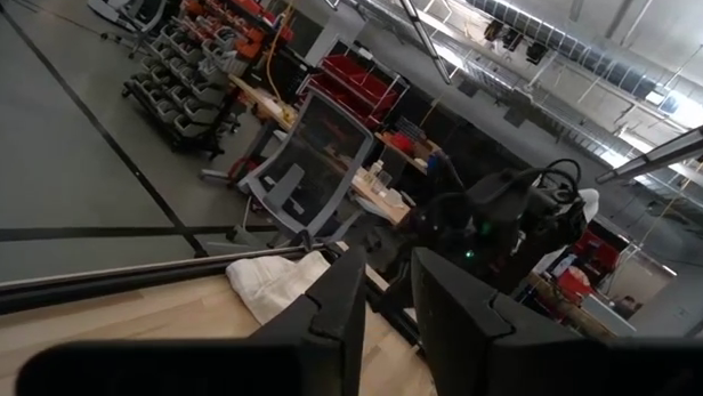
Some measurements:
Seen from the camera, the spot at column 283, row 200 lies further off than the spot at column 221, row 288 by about 144 centimeters.
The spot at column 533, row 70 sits 409 centimeters from the camera.
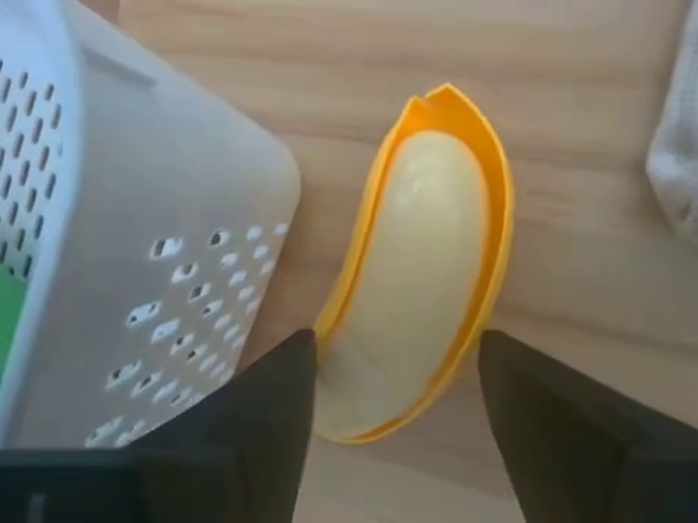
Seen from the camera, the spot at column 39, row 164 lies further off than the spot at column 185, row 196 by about 6 centimeters.
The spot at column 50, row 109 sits 13 centimeters from the camera.
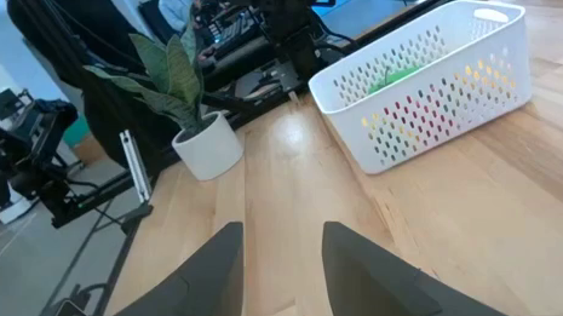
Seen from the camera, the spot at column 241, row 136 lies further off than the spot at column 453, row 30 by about 23 centimeters.
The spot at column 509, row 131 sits 37 centimeters from the camera.
